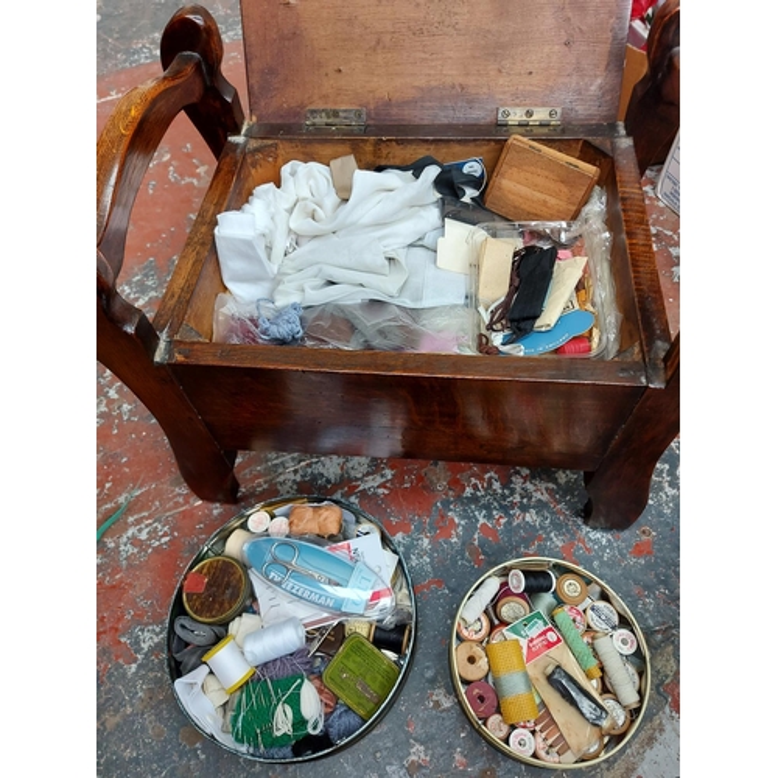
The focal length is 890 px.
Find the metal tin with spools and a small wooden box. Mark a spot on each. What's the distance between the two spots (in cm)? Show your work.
Metal tin with spools: pixel (237, 666), depth ≈ 83.4 cm
Small wooden box: pixel (539, 182), depth ≈ 88.1 cm
Offset across the image ≈ 54.7 cm
Depth offset = 88.1 - 83.4 = 4.7 cm
Straight-line distance = √(offset across the image² + depth offset²) = √(54.7² + 4.7²) = 54.9 cm
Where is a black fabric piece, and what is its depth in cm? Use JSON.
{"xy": [442, 179], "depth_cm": 90.7}
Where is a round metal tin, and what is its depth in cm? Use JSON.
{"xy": [324, 651], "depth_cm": 87.0}
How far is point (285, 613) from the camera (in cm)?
86.4
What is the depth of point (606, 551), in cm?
95.6
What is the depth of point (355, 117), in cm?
91.0
